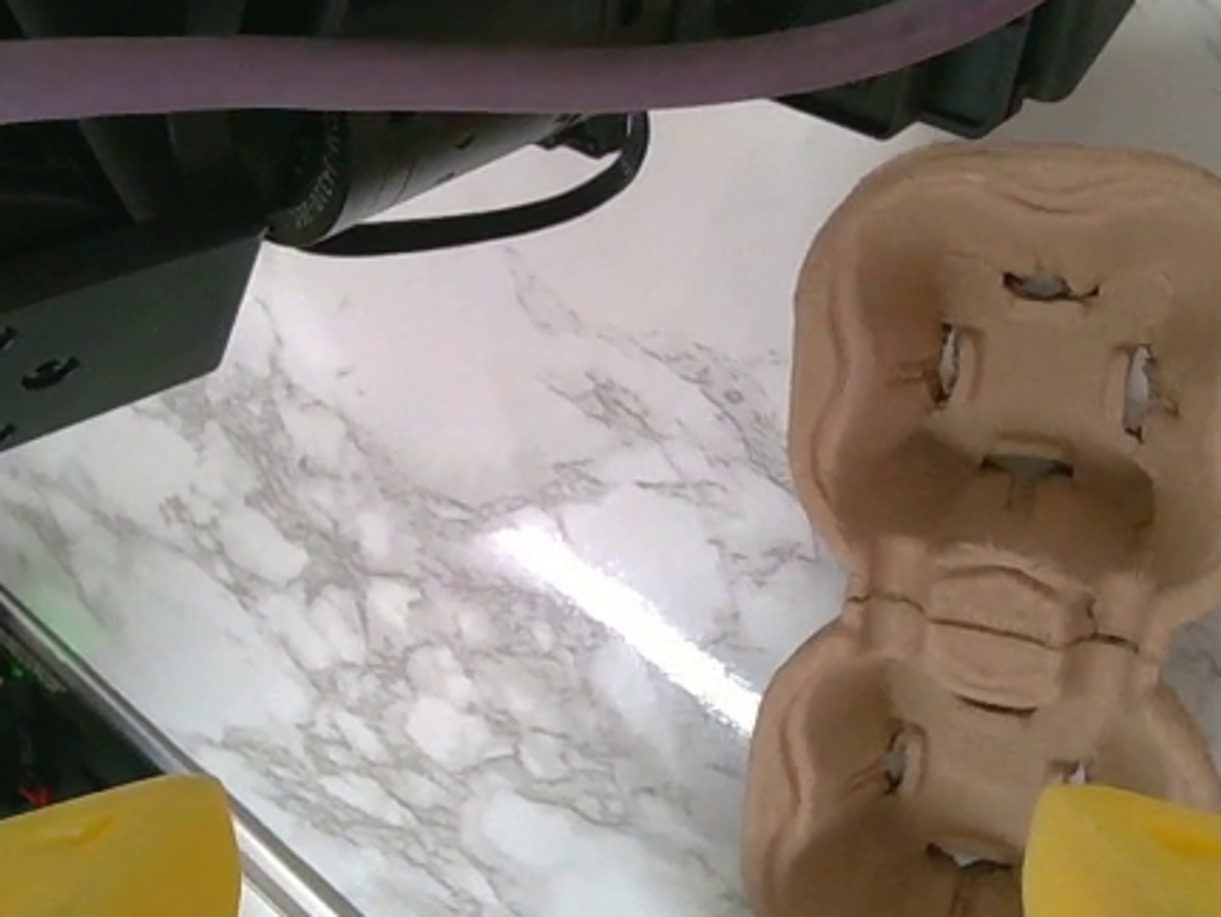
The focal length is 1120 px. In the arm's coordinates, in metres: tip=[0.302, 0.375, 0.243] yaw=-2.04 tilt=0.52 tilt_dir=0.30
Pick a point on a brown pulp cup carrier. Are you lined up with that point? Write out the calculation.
Brown pulp cup carrier: pixel (1052, 393)
Going straight down, the gripper lands at: (932, 500)
Error right in the image ≈ 0.027 m
Error up in the image ≈ 0.026 m
Image right, in the arm's axes = (cos(yaw), sin(yaw)) = (cos(-2.04), sin(-2.04)) = (-0.452, -0.892)
Image up, in the arm's axes = (-sin(yaw), cos(yaw)) = (0.892, -0.452)
Move = error right × image right + error up × image up = 0.027 × (-0.452, -0.892) + 0.026 × (0.892, -0.452) = (0.011, -0.036) m
New position = tip + move = (0.302, 0.375) + (0.011, -0.036) = (0.313, 0.339) m
Length of the move = √(0.011² + (-0.036)²) = 0.038 m
Lined up (within 0.02 m)? 0.038 ≥ 0.02, so no
